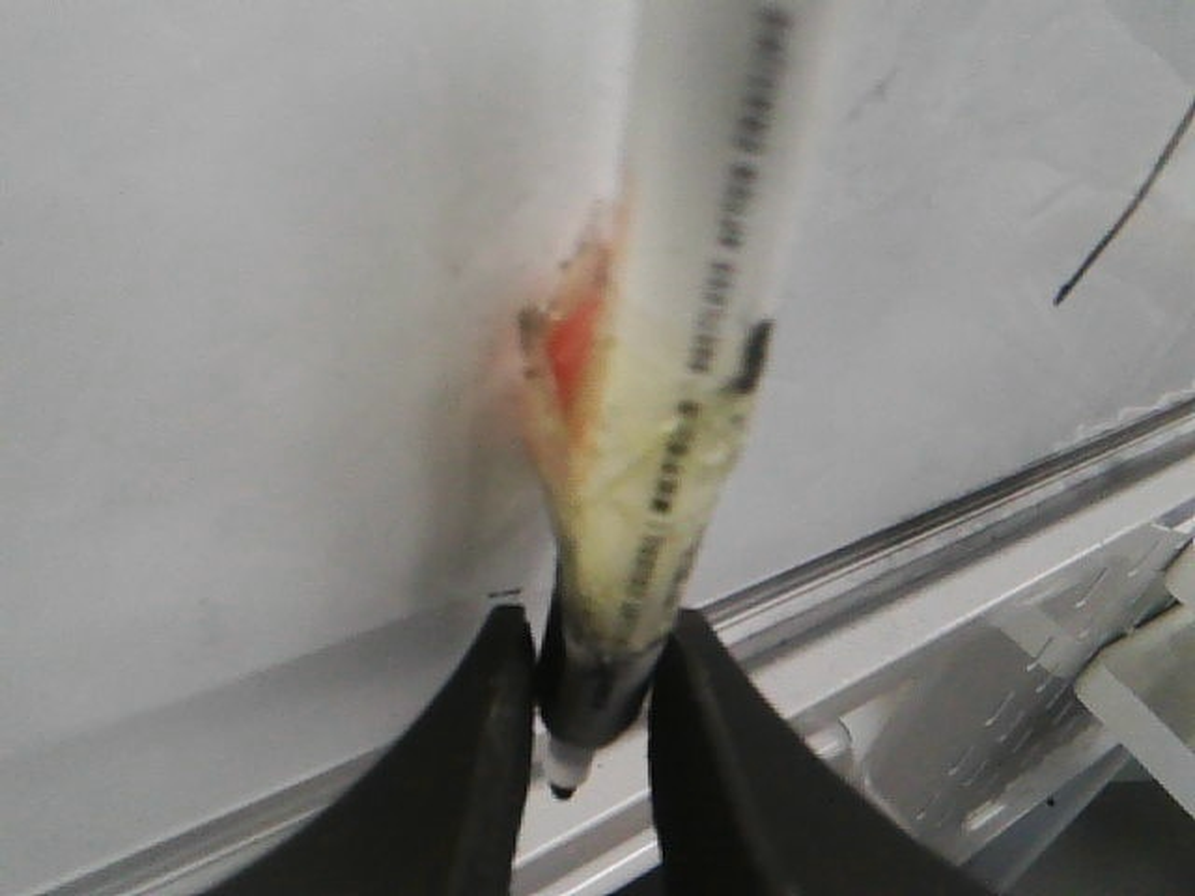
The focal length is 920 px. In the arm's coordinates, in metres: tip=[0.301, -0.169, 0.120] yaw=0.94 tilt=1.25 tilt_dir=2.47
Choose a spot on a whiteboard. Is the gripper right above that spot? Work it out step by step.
Whiteboard: pixel (284, 215)
Spot straight below the gripper: (595, 672)
Offset right in the picture ≈ -0.036 m
Offset up in the picture ≈ 0.000 m
Picture right, in the arm's axes = (cos(yaw), sin(yaw)) = (cos(0.94), sin(0.94)) = (0.590, 0.808)
Picture up, in the arm's axes = (-sin(yaw), cos(yaw)) = (-0.808, 0.590)
Move = offset right × picture right + offset up × picture up = -0.036 × (0.590, 0.808) + 0.000 × (-0.808, 0.590) = (-0.021, -0.029) m
New position = tip + move = (0.301, -0.169) + (-0.021, -0.029) = (0.280, -0.198) m
Distance to move = √((-0.021)² + (-0.029)²) = 0.036 m
Lined up (within 0.02 m)? 0.036 ≥ 0.02, so no
